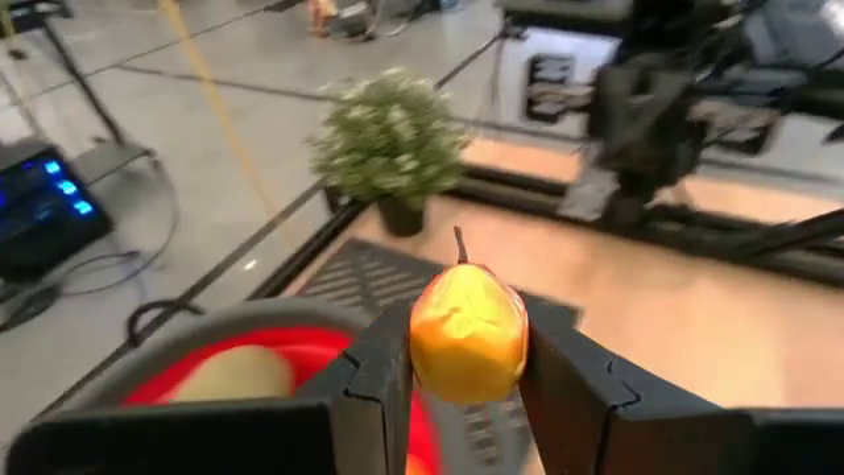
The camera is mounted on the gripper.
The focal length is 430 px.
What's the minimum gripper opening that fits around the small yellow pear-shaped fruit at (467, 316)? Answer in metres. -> The real-world width of the small yellow pear-shaped fruit at (467, 316) is close to 0.026 m.
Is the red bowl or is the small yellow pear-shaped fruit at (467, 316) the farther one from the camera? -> Checking the red bowl against the small yellow pear-shaped fruit at (467, 316), the farther from the camera turns out to be the red bowl.
